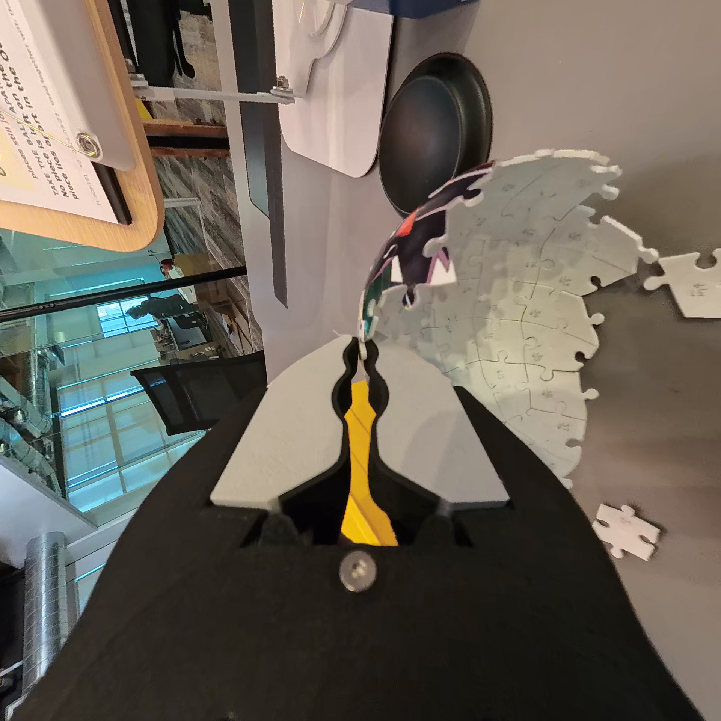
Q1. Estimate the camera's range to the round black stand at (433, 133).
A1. approximately 178 mm

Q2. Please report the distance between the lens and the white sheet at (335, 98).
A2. approximately 245 mm

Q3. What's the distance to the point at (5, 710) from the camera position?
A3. approximately 2621 mm

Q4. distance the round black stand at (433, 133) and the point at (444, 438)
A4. approximately 185 mm

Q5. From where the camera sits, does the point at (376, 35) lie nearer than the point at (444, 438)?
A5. nope

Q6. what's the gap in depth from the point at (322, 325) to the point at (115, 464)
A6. approximately 4411 mm

